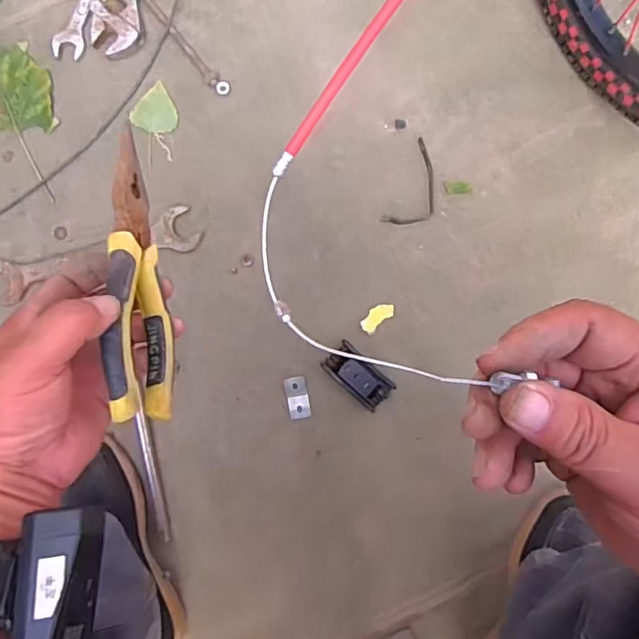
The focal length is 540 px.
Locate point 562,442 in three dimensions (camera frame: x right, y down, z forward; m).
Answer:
(0.085, 0.043, 0.193)

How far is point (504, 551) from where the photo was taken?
0.656 meters

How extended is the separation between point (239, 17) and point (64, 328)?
1.842 feet

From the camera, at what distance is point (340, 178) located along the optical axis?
679 mm

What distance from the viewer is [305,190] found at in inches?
26.98

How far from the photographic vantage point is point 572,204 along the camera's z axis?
0.669m

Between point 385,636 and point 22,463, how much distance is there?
0.541m

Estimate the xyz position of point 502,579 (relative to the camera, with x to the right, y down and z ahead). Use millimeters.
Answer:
(214, 301, 655)

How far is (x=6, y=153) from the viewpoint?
0.687 metres

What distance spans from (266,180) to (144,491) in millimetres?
415

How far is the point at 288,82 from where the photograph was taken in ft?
2.233

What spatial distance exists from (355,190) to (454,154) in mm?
135

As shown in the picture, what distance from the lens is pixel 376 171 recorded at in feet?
2.222

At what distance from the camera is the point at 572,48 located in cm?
65.0

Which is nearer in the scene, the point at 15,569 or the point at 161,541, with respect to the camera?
the point at 15,569

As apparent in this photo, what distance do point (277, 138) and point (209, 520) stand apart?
0.484 meters

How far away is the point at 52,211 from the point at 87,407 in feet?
1.517

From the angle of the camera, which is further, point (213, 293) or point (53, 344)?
point (213, 293)

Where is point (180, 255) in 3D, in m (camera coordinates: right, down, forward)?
(-0.172, -0.081, 0.670)

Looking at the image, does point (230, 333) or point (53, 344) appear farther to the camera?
point (230, 333)

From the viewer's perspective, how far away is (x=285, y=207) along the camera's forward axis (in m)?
0.691
